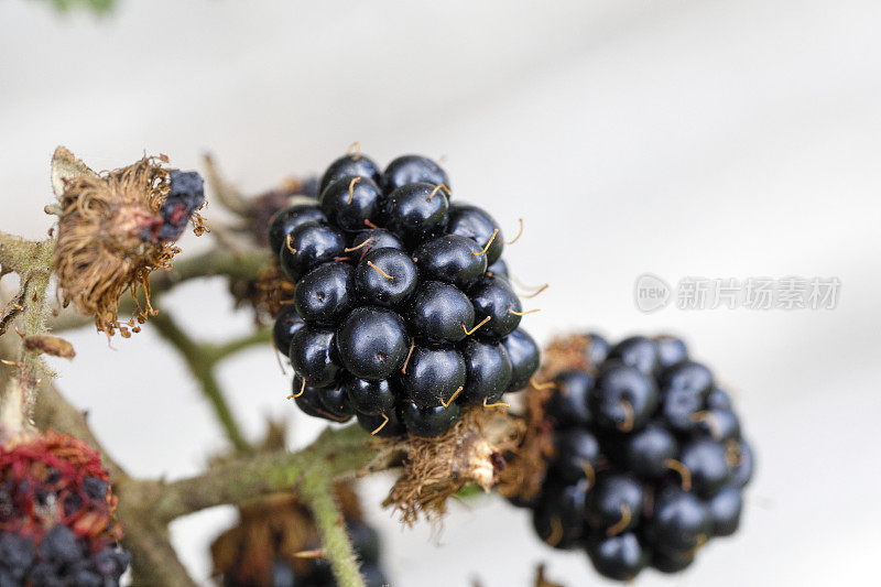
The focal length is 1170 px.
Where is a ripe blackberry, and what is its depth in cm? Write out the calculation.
Position in the image: (397, 300)
Edges: (335, 161), (452, 423)
Size in pixels = √((452 - 335)² + (423 - 161)²) = 287 px
Actual size ≈ 1.9 cm
Depth = focal length × actual size / size in pixels = 1170 × 1.9 / 287 = 7.7 cm
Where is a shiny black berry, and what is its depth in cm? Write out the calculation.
Position in the image: (637, 455)
Edges: (599, 336), (663, 572)
Size in pixels = √((663 - 599)² + (572 - 336)²) = 245 px
Actual size ≈ 2.0 cm
Depth = focal length × actual size / size in pixels = 1170 × 2.0 / 245 = 9.6 cm
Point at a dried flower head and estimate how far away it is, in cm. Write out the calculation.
Position in the image: (119, 234)
Edges: (84, 313), (154, 159)
Size in pixels = √((154 - 84)² + (313 - 159)²) = 169 px
Actual size ≈ 1.0 cm
Depth = focal length × actual size / size in pixels = 1170 × 1.0 / 169 = 6.9 cm
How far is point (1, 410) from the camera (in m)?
0.069
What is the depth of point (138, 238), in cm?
7.1
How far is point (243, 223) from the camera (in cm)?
10.6
